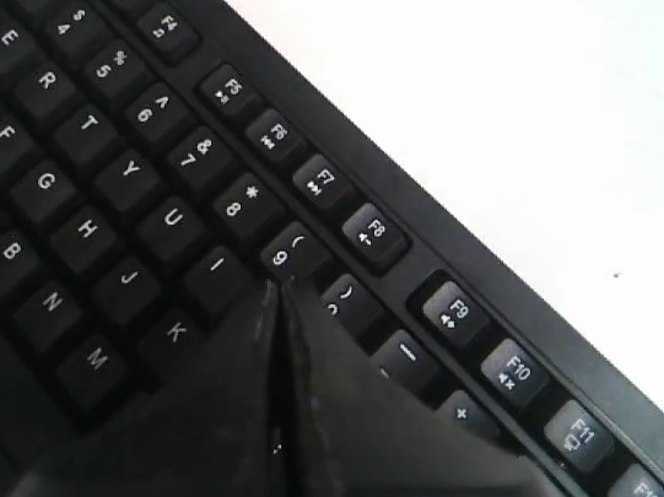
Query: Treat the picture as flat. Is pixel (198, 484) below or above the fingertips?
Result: below
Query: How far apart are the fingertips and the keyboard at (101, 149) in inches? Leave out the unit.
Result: 3.3
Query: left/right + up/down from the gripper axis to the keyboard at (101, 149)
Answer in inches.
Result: 1.9 left, 0.9 up
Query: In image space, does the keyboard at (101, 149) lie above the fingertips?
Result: yes
